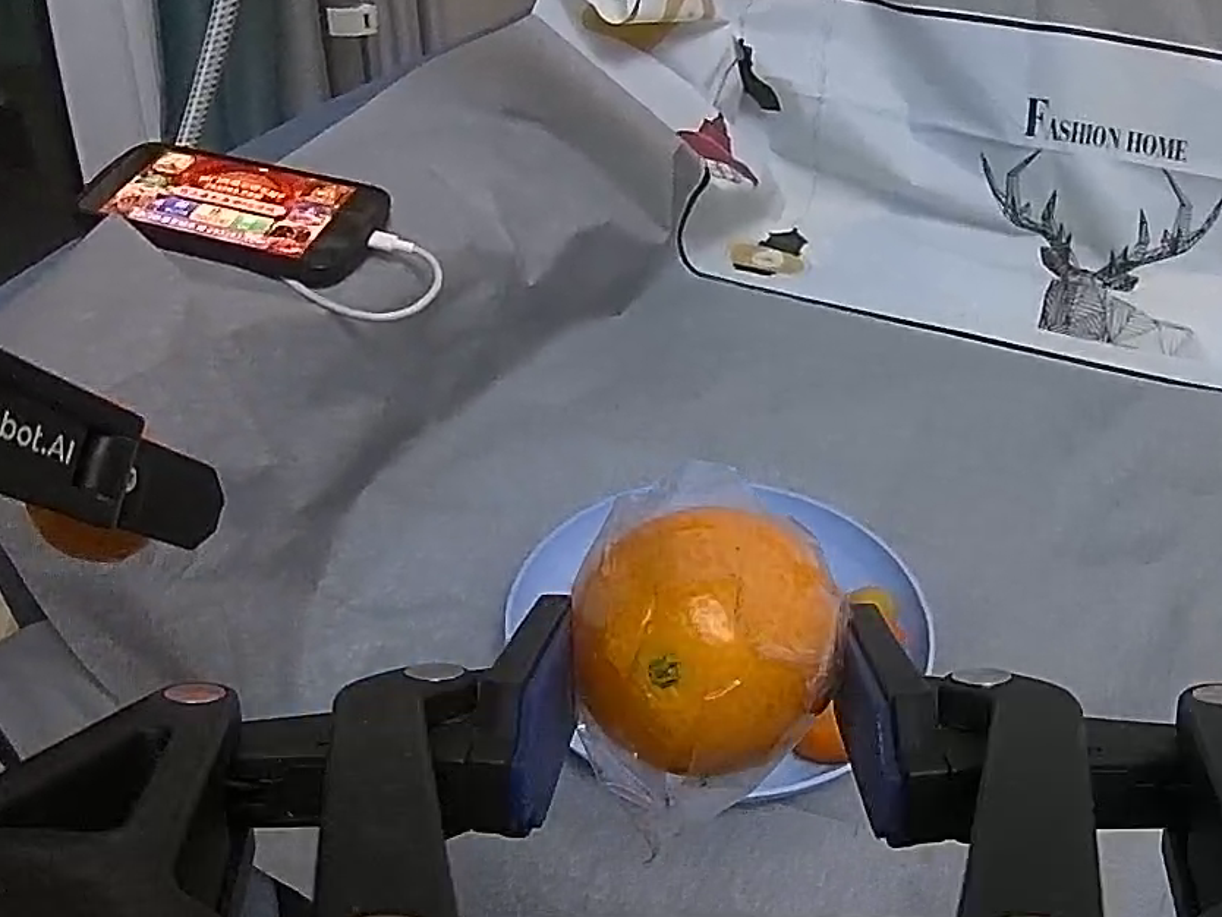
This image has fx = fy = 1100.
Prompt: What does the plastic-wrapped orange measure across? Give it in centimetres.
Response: Approx. 3.1cm.

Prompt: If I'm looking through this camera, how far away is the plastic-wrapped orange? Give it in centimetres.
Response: Approx. 12.3cm.

